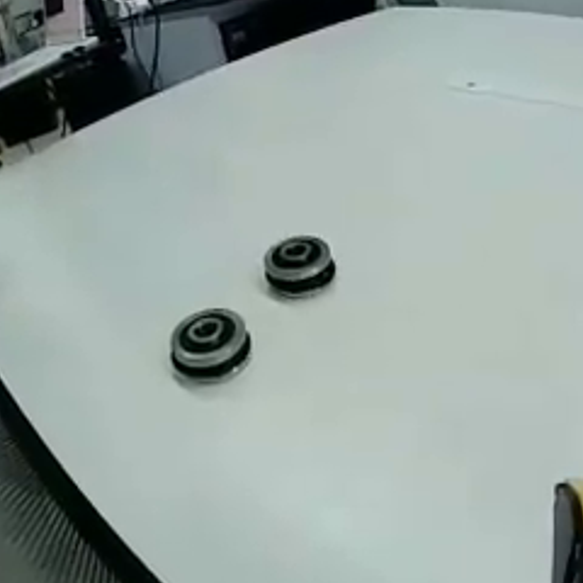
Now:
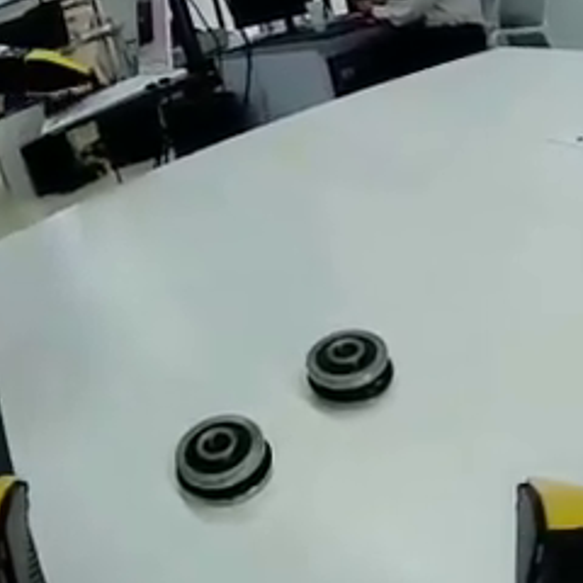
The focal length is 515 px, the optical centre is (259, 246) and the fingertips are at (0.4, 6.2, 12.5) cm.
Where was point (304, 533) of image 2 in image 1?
[287, 408]
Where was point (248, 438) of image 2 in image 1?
[232, 325]
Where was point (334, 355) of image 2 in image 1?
[286, 254]
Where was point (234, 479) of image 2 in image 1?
[222, 358]
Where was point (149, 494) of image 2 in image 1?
[146, 384]
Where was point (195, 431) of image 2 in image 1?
[186, 322]
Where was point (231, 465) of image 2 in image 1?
[219, 346]
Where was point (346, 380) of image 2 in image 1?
[297, 272]
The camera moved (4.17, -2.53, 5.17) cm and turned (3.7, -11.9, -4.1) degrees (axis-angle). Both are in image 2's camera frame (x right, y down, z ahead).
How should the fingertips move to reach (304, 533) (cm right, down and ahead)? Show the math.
In image 1: (287, 408)
Lens distortion: too large to triangulate
Depth by eye ≈ 18.4 cm
Right of the camera ≈ 1.8 cm
Down from the camera ≈ 11.6 cm
Offset = (right, down, depth) − fingertips = (1.8, 11.6, 18.4) − (0.4, 6.2, 12.5) = (1.4, 5.4, 5.9) cm
Would the fingertips close on that exact spot? no
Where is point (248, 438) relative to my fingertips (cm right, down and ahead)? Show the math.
In image 1: (232, 325)
Lens distortion: small
Corrected for the turn = (232, 325) rotated by (-3.7, 11.9, 4.1) degrees = (333, 362)
Disparity in x = 333 − 248 = 85 px
Pixels from centre = 333 − 259 = 74 px
Depth = (focal length × move right − pixels from centre × move ahead) / disparity = (515 × 4.17 − 74 × 5.17) / 85 = (2147.55 − 382.58) / 85 = 1764.97 / 85 = 20.8 cm
Right of the camera ≈ -0.5 cm
Down from the camera ≈ 8.2 cm
Offset = (right, down, depth) − fingertips = (-0.5, 8.2, 20.8) − (0.4, 6.2, 12.5) = (-0.9, 2.0, 8.3) cm
Would the fingertips close on that exact spot? no
